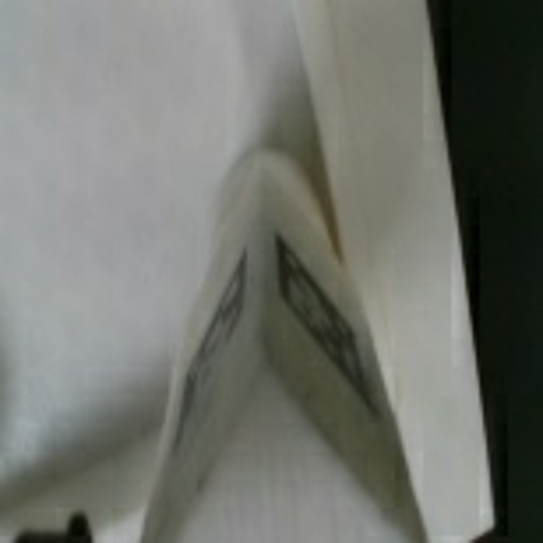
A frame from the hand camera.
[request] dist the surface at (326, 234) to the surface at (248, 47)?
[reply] 1.4 inches
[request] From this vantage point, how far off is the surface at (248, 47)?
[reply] 5.8 inches
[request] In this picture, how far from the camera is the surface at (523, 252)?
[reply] 6.4 inches
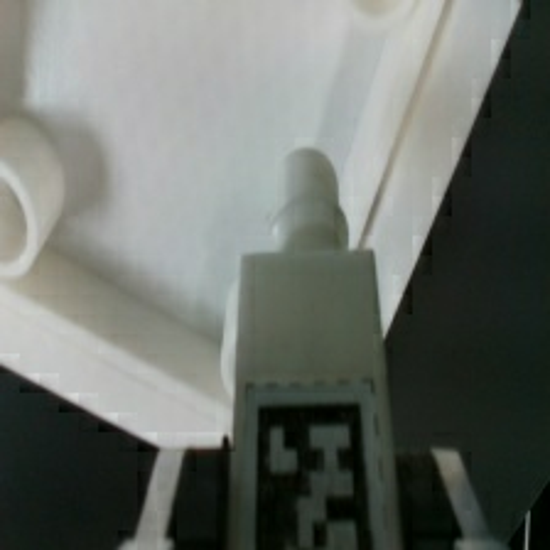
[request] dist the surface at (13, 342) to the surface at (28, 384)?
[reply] 1.8 inches
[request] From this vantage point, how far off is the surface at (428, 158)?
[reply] 5.9 inches
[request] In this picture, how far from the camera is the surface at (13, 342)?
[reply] 7.0 inches
